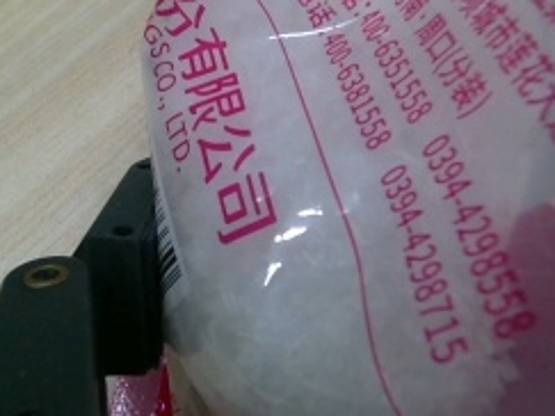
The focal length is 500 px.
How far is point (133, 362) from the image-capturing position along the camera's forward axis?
0.220 ft

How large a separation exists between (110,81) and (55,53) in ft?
0.06

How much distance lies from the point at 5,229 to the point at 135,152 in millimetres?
34

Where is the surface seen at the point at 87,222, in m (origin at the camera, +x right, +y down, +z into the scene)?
(-0.043, 0.003, 0.112)

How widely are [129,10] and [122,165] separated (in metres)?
0.05

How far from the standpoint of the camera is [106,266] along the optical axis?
0.216ft

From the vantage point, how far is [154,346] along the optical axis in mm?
68

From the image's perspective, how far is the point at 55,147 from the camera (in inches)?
4.75

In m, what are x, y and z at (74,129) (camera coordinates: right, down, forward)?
(-0.051, -0.020, 0.123)

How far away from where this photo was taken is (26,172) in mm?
117

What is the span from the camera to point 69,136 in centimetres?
12.2

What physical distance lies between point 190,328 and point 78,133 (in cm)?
7.9

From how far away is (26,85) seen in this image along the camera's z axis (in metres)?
0.13

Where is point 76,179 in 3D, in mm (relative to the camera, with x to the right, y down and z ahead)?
(-48, -7, 117)

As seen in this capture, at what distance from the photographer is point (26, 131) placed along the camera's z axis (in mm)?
122

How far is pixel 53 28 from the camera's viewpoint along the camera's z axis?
5.43 inches
